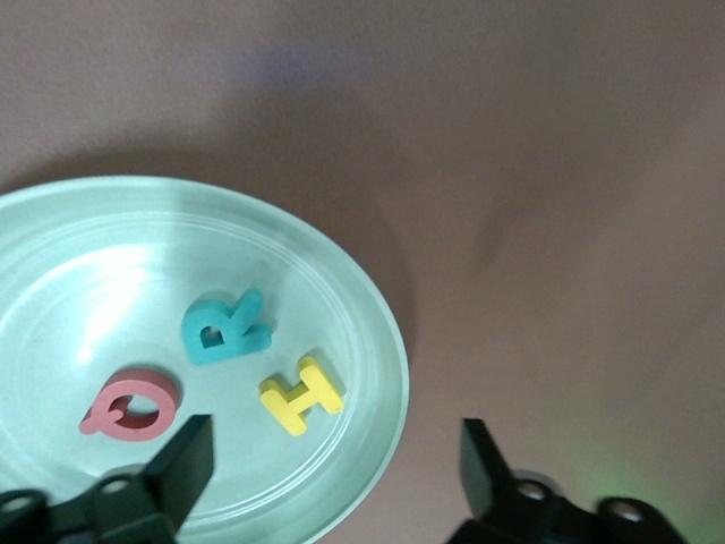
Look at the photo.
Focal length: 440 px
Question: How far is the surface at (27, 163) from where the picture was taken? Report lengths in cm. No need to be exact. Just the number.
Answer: 15

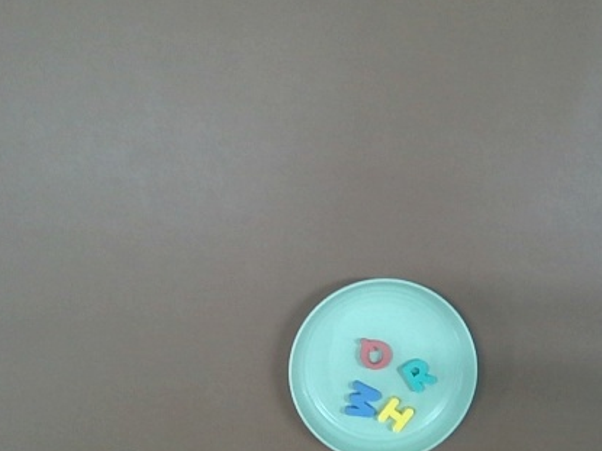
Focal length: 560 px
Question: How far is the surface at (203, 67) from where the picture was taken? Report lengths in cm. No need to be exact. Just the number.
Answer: 61

